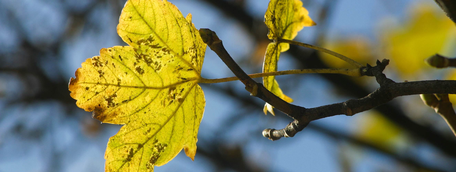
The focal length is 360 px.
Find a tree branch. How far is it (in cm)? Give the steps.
Pixel: (244, 77)
Edge pixels: (200, 31), (293, 118)
Apparent size = sqrt((293 - 200)^2 + (118 - 31)^2) = 127 px
True size: about 6.0 cm
Depth = focal length * true size / apparent size = 360 * 6.0 / 127 = 17.0 cm
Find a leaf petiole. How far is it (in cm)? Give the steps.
Pixel: (285, 72)
Edge pixels: (199, 82), (359, 70)
Apparent size = sqrt((359 - 199)^2 + (82 - 70)^2) = 160 px
True size: about 8.2 cm
Depth = focal length * true size / apparent size = 360 * 8.2 / 160 = 18.4 cm
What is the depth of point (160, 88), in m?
0.201
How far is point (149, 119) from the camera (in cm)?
20.4
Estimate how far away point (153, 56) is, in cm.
19.5
